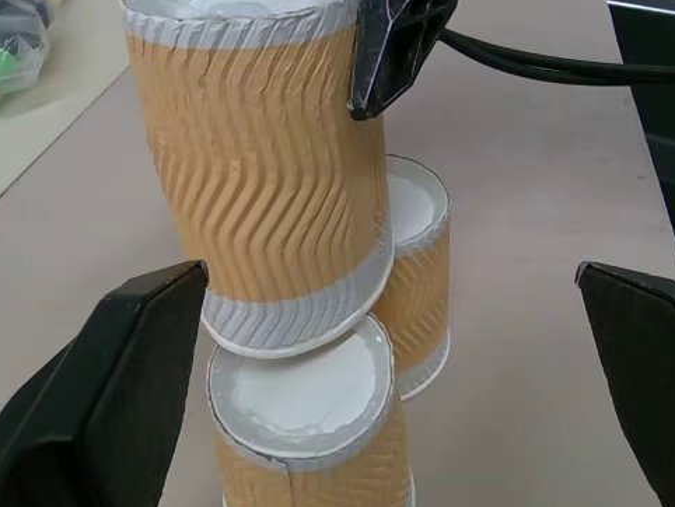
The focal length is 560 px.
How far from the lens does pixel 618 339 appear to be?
8.9cm

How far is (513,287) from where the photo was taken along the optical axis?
0.27 m

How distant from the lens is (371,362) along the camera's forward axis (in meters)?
0.15

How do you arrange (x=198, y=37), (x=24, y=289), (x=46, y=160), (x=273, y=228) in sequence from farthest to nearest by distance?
1. (x=46, y=160)
2. (x=24, y=289)
3. (x=273, y=228)
4. (x=198, y=37)

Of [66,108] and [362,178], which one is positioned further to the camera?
[66,108]

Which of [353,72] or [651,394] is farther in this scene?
[353,72]

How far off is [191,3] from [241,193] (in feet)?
0.13

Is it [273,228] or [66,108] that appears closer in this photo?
[273,228]

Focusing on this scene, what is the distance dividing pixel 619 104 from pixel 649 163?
0.07 meters

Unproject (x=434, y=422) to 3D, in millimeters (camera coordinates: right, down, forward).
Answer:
(39, 68, 223)

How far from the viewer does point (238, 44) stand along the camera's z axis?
0.10 m

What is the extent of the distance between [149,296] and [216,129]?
4.5cm

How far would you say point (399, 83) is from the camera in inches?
4.65

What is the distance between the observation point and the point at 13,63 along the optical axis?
15.25 inches

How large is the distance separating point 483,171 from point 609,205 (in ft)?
0.24

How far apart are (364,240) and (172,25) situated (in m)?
0.07

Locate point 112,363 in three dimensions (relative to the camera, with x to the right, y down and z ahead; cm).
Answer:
(-2.6, 1.3, 6.5)

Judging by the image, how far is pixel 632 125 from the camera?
36.4 centimetres

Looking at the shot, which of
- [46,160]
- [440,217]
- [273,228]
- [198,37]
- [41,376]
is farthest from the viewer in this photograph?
[46,160]

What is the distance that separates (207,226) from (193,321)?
36mm

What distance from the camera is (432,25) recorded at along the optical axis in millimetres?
120

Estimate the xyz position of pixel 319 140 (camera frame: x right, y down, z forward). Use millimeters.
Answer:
(-4, -23, 115)

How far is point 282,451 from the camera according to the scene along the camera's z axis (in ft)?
0.44
